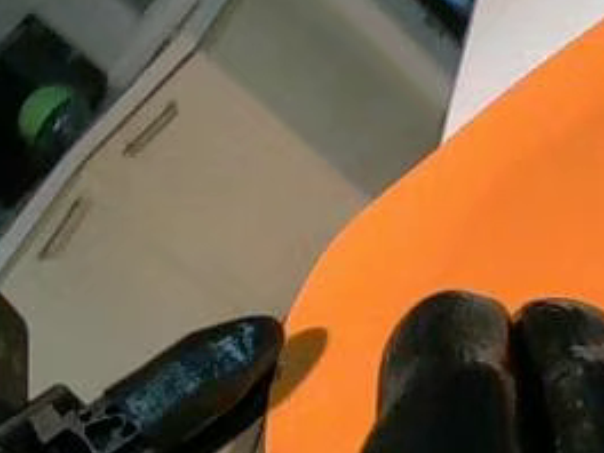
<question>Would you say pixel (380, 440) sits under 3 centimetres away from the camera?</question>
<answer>no</answer>
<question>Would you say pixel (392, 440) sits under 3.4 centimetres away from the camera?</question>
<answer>no</answer>
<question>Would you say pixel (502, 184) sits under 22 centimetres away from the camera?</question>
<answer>no</answer>
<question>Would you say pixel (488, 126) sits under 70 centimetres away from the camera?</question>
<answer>yes</answer>
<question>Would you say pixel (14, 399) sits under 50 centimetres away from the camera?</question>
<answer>yes</answer>
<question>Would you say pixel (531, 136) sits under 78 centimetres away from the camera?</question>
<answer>yes</answer>
